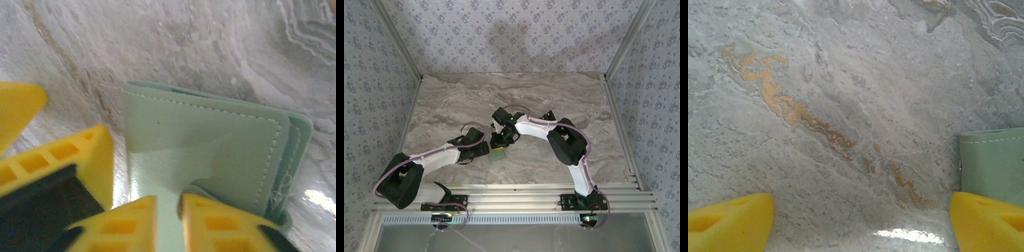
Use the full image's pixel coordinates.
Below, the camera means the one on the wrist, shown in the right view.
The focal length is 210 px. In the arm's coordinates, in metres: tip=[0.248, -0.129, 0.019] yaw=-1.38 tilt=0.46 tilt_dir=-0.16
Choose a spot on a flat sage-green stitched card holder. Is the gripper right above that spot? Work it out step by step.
Flat sage-green stitched card holder: at (995, 163)
Spot straight below the gripper: (858, 198)
Error right in the picture ≈ 0.060 m
Error up in the picture ≈ 0.018 m
Picture right, in the arm's axes = (cos(yaw), sin(yaw)) = (cos(-1.38), sin(-1.38)) = (0.190, -0.982)
Picture up, in the arm's axes = (-sin(yaw), cos(yaw)) = (0.982, 0.190)
Move = error right * picture right + error up * picture up = 0.060 * (0.190, -0.982) + 0.018 * (0.982, 0.190) = (0.029, -0.056) m
New position = tip + move = (0.248, -0.129) + (0.029, -0.056) = (0.277, -0.185) m
Length of the move = sqrt(0.029^2 + (-0.056)^2) = 0.063 m
Lined up (within 0.02 m)? 0.063 >= 0.02, so no
